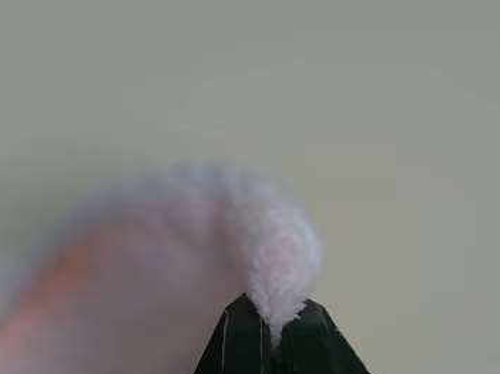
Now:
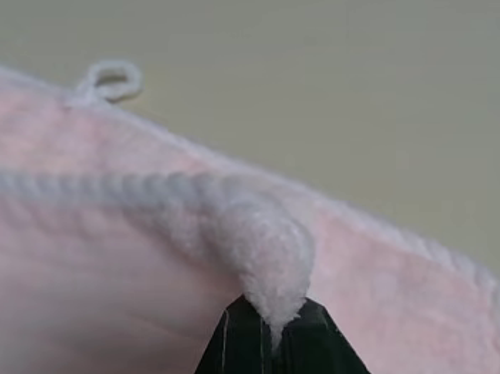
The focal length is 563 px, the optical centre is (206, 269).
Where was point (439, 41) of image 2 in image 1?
[415, 78]
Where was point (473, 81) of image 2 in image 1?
[470, 148]
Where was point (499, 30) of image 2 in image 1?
[494, 49]
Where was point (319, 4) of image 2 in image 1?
[240, 26]
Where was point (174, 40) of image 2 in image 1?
[32, 116]
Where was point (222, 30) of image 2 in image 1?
[103, 89]
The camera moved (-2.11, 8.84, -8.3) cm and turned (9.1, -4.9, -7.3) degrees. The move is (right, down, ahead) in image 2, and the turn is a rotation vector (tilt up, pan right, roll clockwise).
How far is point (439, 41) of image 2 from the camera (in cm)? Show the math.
Match in image 1: (415, 78)
Lens distortion: small
Without the rotation = (415, 78) rotated by (-9.1, 4.9, 7.3) degrees = (480, 199)
Disparity in y = 199 - 41 = 158 px
Pixels from centre = 199 - 269 = -70 px
Depth = (focal length × move down - pixels from centre × move ahead) / disparity = (563 × 8.84 - (-70) × (-8.3)) / 158 = (4976.92 - 581) / 158 = 4395.92 / 158 = 27.8 cm
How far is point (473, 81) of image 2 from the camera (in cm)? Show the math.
Match in image 1: (470, 148)
Lens distortion: small
Without the rotation = (470, 148) rotated by (-9.1, 4.9, 7.3) degrees = (534, 274)
Disparity in y = 274 - 81 = 193 px
Pixels from centre = 274 - 269 = 5 px
Depth = (focal length × move down - pixels from centre × move ahead) / disparity = (563 × 8.84 - 5 × (-8.3)) / 193 = (4976.92 - (-41.5)) / 193 = 5018.42 / 193 = 26.0 cm
